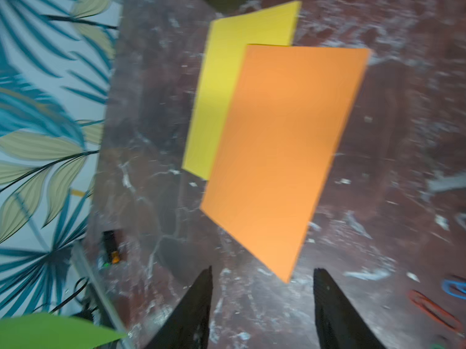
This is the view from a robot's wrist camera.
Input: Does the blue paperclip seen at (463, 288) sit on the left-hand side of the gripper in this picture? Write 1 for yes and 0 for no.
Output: 0
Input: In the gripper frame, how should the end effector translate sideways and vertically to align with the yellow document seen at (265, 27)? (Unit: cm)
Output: right 0.2 and up 11.0
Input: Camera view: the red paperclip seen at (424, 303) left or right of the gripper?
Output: right
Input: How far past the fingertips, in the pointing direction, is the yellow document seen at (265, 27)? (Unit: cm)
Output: 22.5
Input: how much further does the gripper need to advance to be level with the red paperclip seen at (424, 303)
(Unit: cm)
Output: 2.3
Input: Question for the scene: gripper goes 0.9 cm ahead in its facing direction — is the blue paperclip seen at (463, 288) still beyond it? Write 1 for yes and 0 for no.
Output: 1
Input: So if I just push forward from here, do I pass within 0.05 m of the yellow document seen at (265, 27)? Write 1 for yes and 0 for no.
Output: 0
